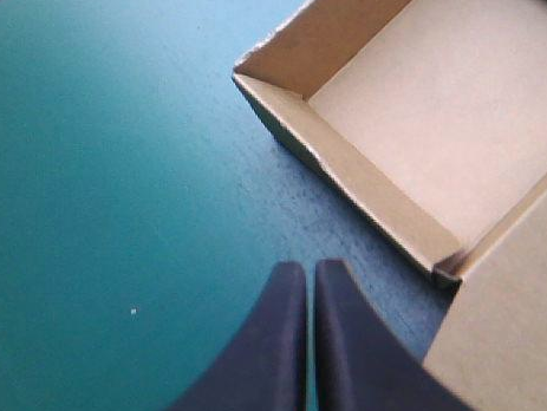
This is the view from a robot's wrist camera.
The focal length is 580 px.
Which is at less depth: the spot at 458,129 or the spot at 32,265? the spot at 458,129
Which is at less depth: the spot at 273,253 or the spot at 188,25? the spot at 273,253
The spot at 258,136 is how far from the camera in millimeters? ~475 mm
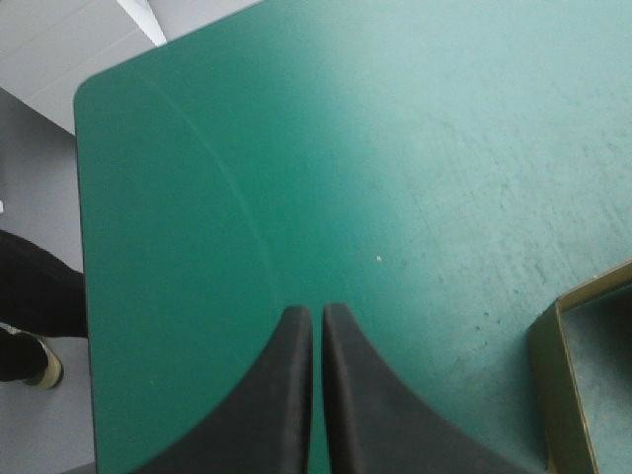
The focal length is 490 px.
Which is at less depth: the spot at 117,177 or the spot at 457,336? the spot at 457,336
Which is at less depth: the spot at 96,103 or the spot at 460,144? the spot at 460,144
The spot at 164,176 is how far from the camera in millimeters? ~535 mm
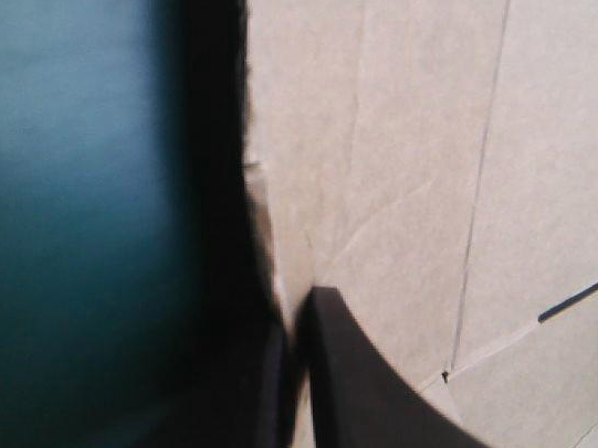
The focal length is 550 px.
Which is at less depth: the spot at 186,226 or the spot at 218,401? the spot at 218,401
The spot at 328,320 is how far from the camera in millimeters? ~100 mm
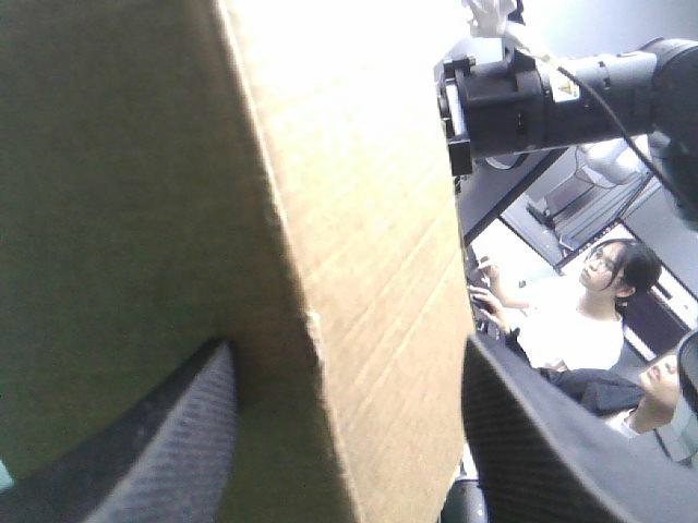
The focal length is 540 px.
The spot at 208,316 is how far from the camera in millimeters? ~117 mm
